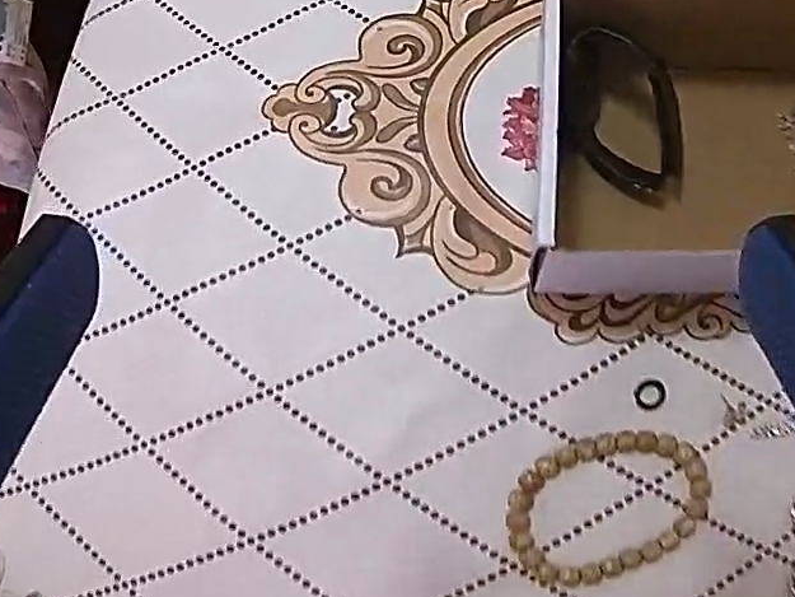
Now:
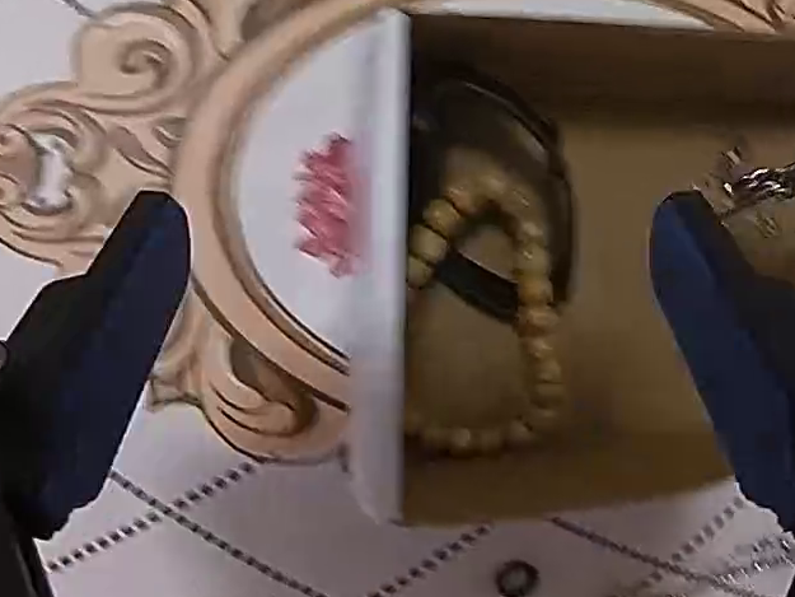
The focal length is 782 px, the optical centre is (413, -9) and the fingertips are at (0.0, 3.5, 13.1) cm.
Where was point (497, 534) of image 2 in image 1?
[635, 355]
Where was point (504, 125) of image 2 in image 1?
[629, 60]
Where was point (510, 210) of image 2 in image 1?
[636, 115]
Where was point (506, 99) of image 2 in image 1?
[630, 41]
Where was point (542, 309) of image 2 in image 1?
[661, 190]
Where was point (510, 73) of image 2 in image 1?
[632, 25]
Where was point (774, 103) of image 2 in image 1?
out of view
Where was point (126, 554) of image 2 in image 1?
[367, 362]
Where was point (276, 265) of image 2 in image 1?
[489, 165]
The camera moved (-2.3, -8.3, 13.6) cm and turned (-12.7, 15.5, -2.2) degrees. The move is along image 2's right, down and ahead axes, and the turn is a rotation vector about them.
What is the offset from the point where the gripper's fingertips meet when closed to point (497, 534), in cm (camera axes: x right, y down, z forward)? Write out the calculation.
Same point in image 1: (635, 355)
Lens distortion: too large to triangulate
Estimated depth: about 19.9 cm
Right of the camera: about 2.6 cm
Down from the camera: about 16.8 cm
From the fingertips = (right, down, depth) - fingertips = (2.6, 16.8, 19.9) - (0.0, 3.5, 13.1) = (2.6, 13.3, 6.8) cm
Between the fingers? no
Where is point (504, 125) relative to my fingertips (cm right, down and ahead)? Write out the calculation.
Same point in image 1: (629, 60)
Lens distortion: small
Corrected for the turn = (629, 60) rotated by (12.7, -15.5, 2.2) degrees = (412, -111)
Shift in y = -111 - 125 = -236 px
Pixels from centre = -111 - (-9) = -102 px
Depth = (focal length * move down - pixels from centre * move ahead) / shift = (782 * (-8.3) - (-102) * 13.6) / (-236) = (-6490.6 - (-1387.2)) / (-236) = -5103.4 / (-236) = 21.6 cm
Right of the camera = (x - centre x) * depth / focal length = (504 - 413) * 21.6 / 782 = 2.5 cm
Down from the camera = (y - centre y) * depth / focal length = (125 - (-9)) * 21.6 / 782 = 3.7 cm
From the fingertips = (right, down, depth) - fingertips = (2.5, 3.7, 21.6) - (0.0, 3.5, 13.1) = (2.5, 0.2, 8.5) cm
Between the fingers? no
